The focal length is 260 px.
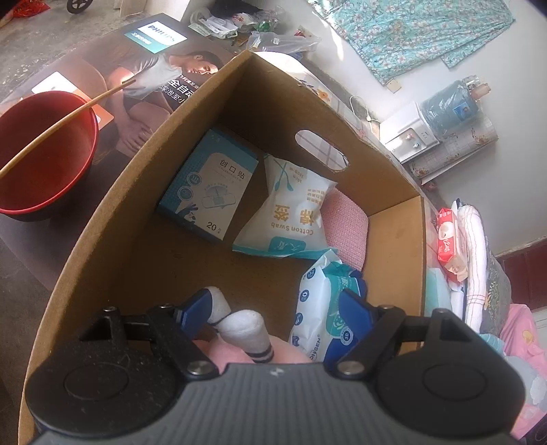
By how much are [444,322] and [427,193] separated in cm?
214.4

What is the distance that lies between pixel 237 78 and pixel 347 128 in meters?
0.14

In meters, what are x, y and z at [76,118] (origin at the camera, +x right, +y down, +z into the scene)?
(-0.222, -0.129, 0.195)

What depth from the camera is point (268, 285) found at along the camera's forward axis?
0.28 metres

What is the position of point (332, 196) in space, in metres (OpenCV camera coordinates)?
(0.074, -0.051, 0.331)

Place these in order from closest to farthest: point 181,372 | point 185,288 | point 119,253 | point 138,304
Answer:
point 181,372 → point 119,253 → point 138,304 → point 185,288

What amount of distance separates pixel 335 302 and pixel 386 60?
175.5 cm

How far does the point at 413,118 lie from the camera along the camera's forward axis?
4.633ft

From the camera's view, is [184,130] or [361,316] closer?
[361,316]

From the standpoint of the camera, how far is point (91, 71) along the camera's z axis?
266 mm

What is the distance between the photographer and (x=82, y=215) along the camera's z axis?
0.23m

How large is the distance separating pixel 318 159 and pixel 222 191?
146mm

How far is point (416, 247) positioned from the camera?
0.917ft

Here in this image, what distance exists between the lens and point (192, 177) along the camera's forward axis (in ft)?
0.79

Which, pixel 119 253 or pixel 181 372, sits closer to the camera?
pixel 181 372

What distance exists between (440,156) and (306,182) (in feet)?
5.97

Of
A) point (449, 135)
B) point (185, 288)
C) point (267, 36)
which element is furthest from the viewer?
point (449, 135)

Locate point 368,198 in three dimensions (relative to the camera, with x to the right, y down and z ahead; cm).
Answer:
(13.3, -5.2, 35.1)

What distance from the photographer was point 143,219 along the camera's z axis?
0.20 m

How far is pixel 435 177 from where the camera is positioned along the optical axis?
1874 mm

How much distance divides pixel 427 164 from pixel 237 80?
1909 mm

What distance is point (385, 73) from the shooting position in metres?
1.39

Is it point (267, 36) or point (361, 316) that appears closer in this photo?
point (361, 316)
